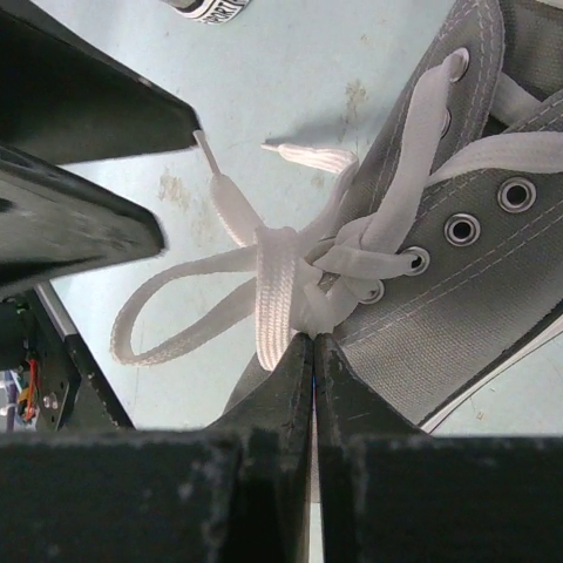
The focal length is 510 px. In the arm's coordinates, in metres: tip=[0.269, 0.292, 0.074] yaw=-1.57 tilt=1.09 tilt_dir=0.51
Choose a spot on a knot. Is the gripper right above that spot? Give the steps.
Knot: at (317, 307)
Where the gripper would land: (431, 326)
Error right in the picture ≈ 0.003 m
Error up in the picture ≈ 0.011 m
Picture right, in the arm's axes = (cos(yaw), sin(yaw)) = (cos(-1.57), sin(-1.57)) = (0.001, -1.000)
Picture up, in the arm's axes = (-sin(yaw), cos(yaw)) = (1.000, 0.001)
Move = error right × picture right + error up × picture up = 0.003 × (0.001, -1.000) + 0.011 × (1.000, 0.001) = (0.011, -0.003) m
Goal = tip + move = (0.269, 0.292) + (0.011, -0.003) = (0.280, 0.289) m
Distance to move = √(0.011² + (-0.003)²) = 0.011 m
Lined up (within 0.02 m)? 0.011 < 0.02, so yes
